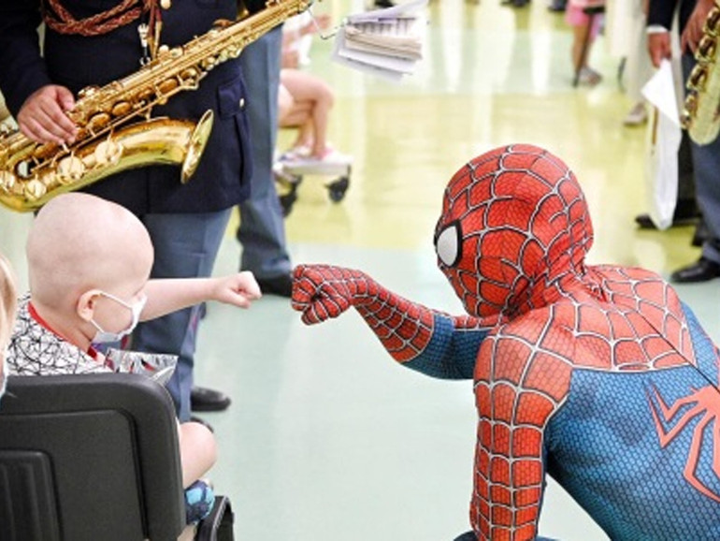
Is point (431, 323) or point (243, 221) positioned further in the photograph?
point (243, 221)

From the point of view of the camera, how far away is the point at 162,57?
296cm

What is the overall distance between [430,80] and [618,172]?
2.13m

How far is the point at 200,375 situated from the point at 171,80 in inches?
52.8

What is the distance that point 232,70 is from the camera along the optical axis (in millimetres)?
3123

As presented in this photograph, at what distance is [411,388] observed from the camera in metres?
4.03

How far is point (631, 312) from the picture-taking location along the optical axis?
208 centimetres

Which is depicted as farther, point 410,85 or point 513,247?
point 410,85

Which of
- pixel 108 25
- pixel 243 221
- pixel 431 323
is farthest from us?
pixel 243 221

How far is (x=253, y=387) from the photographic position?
404cm

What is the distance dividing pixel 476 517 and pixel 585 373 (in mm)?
289

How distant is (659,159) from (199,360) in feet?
6.23

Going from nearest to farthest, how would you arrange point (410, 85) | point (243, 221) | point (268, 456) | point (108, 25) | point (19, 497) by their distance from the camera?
point (19, 497) → point (108, 25) → point (268, 456) → point (243, 221) → point (410, 85)

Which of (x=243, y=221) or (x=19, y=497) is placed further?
(x=243, y=221)

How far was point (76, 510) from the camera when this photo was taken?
1863 mm

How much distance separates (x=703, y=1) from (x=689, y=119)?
391 mm

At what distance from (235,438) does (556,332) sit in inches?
73.8

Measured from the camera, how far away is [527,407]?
1959 mm

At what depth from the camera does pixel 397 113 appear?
7.31 meters

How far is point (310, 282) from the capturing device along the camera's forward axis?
2209 millimetres

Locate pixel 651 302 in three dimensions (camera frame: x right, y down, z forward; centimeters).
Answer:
(45, 5, 212)

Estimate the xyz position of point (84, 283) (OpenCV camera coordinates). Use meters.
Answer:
(-0.45, 0.02, 2.22)

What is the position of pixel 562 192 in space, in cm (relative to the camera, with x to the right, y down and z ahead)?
(30, -12, 204)
